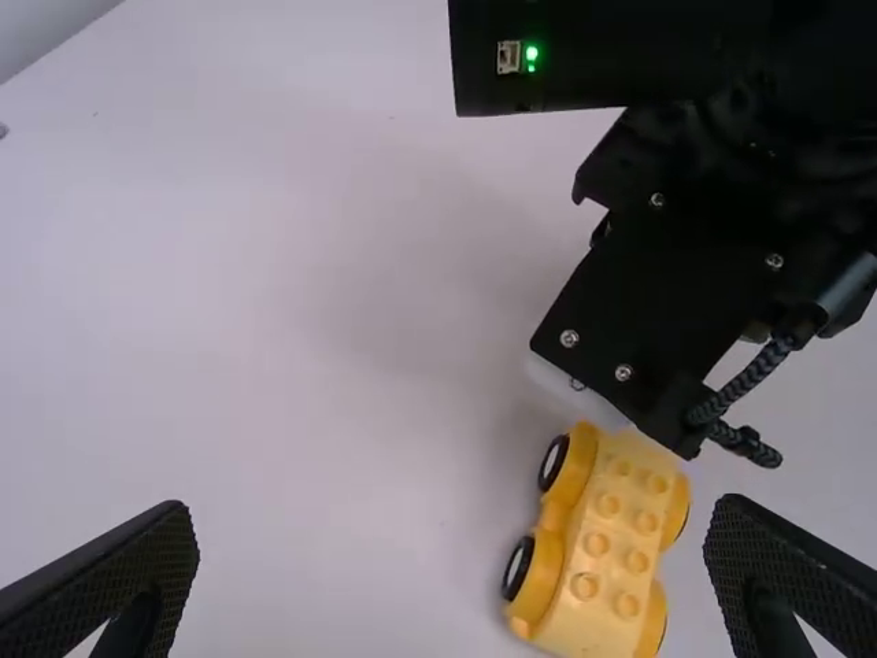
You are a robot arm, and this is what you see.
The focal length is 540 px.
To line the gripper up with the yellow wheeled block seen at [614, 533], it needs to move 6.3 cm to the right.
Pointing the TCP at the yellow wheeled block seen at [614, 533] means moving it in the image down.
Projected onto the approach axis, the distance from the fingertips to the yellow wheeled block seen at [614, 533] comes to 8.2 cm.
